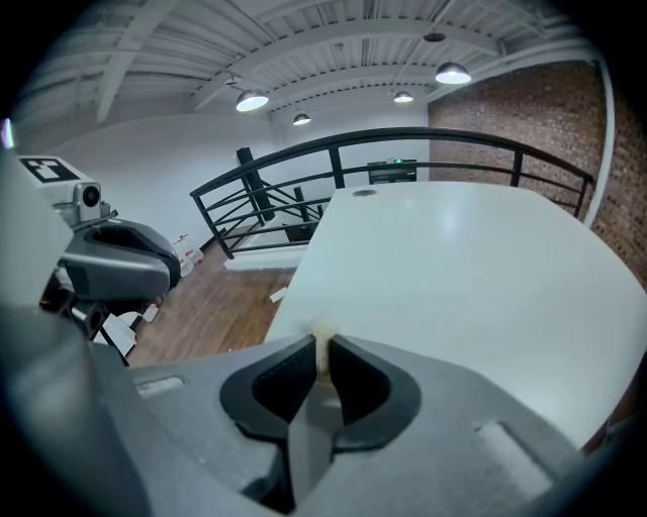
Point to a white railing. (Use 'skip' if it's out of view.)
skip
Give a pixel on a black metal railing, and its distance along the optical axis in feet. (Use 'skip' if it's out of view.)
(404,150), 14.7 ft
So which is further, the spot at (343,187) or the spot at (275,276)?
That's the spot at (275,276).
